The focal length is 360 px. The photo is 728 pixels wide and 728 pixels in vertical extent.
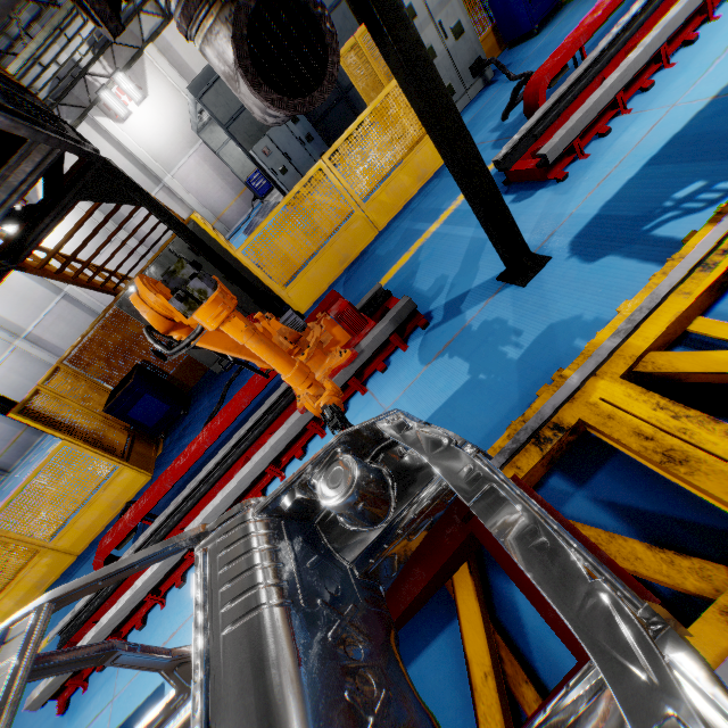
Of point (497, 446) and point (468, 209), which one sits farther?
point (468, 209)

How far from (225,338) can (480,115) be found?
6565 mm

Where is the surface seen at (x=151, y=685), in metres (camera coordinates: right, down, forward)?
(-1.99, 3.02, 3.42)

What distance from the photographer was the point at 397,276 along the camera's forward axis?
5.03m

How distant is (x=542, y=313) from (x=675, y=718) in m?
2.64

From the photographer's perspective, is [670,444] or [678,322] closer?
[670,444]

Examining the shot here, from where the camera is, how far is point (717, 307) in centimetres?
219

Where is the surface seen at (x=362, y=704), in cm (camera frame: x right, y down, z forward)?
(-1, 119, 127)

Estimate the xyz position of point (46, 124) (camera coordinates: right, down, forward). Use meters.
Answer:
(-2.88, -2.17, 3.29)

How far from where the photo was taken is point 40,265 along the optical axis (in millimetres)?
6258

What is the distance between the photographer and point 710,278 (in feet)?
6.87

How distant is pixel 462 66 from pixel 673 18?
4318mm

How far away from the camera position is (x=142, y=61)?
57.7ft

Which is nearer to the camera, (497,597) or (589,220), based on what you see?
(497,597)

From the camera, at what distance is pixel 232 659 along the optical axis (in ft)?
4.27

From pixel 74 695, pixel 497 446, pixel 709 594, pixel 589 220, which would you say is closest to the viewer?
pixel 709 594

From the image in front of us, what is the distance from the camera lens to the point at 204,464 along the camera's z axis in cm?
548

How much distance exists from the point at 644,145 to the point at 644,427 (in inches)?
121

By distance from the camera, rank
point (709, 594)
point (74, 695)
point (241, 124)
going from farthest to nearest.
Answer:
1. point (241, 124)
2. point (74, 695)
3. point (709, 594)

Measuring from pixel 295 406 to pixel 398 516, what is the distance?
2.77m

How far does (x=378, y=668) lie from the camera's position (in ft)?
4.75

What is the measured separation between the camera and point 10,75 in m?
4.48

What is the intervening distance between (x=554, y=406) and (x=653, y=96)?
3.86 meters
